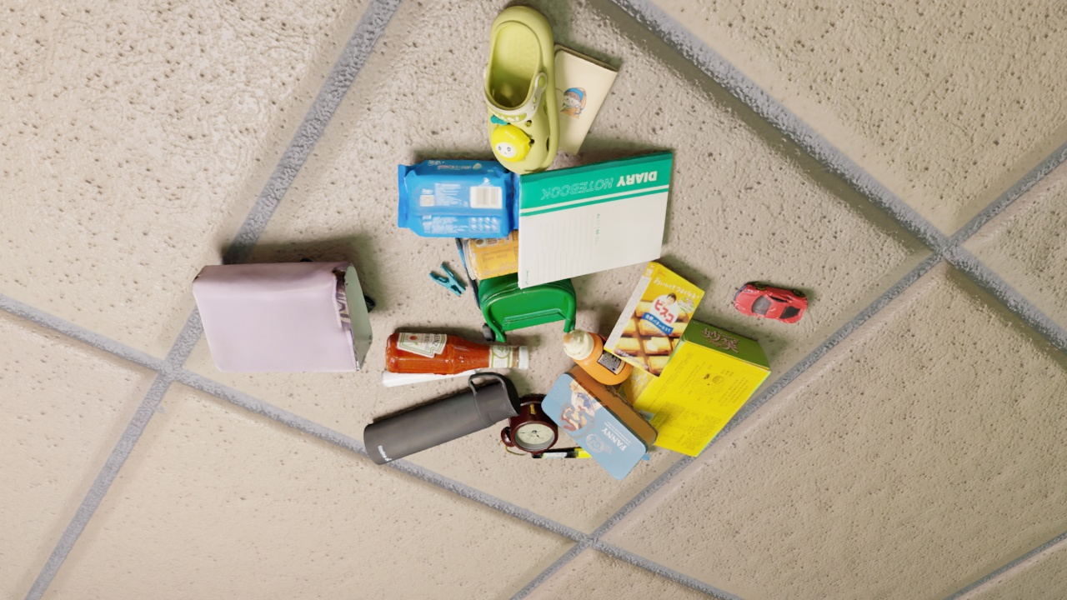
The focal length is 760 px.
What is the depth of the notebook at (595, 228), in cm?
95.3
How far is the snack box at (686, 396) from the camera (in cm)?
116.6
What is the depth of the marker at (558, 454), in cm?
128.7
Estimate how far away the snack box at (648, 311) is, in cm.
106.1
